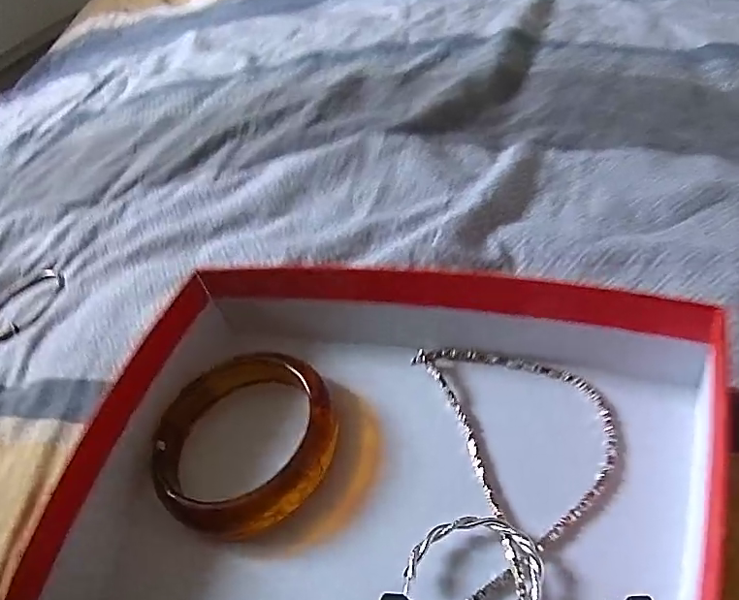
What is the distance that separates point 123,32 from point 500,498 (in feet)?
4.814

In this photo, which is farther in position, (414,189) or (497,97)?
(497,97)

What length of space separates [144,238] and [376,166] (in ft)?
0.496

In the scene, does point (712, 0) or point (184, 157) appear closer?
point (184, 157)

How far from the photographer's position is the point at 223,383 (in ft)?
0.786

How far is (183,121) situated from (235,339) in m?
0.350

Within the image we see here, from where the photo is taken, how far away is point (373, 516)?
0.182 metres

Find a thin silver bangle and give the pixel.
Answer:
[26,302]

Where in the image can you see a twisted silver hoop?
(484, 584)

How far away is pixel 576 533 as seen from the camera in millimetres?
159

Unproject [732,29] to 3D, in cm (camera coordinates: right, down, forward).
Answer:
(36.5, -33.2, 53.3)

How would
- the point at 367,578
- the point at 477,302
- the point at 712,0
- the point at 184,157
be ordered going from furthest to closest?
the point at 712,0 > the point at 184,157 > the point at 477,302 > the point at 367,578

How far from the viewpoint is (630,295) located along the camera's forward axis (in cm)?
17.5

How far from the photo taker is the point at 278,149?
40.0 cm

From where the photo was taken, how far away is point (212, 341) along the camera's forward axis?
10.08 inches

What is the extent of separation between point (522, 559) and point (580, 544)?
0.059ft

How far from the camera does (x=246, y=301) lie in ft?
0.818

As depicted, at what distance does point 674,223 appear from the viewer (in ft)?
0.824

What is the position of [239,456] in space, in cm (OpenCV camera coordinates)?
(-5.0, 5.5, 21.5)
